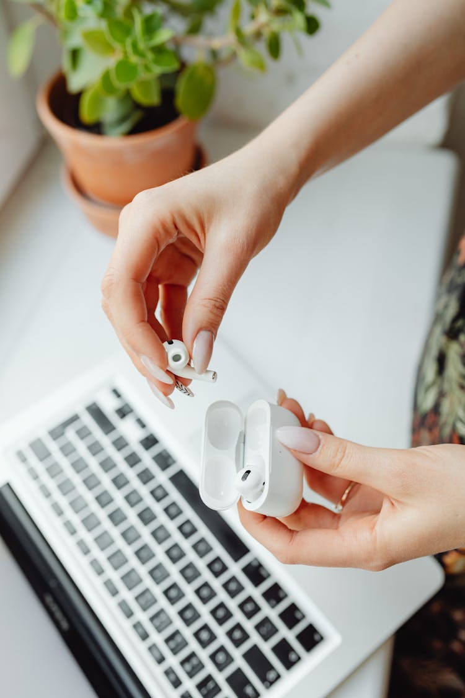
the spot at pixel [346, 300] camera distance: 746 millimeters
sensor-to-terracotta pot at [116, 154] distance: 705 millimeters
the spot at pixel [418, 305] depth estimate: 745 millimeters
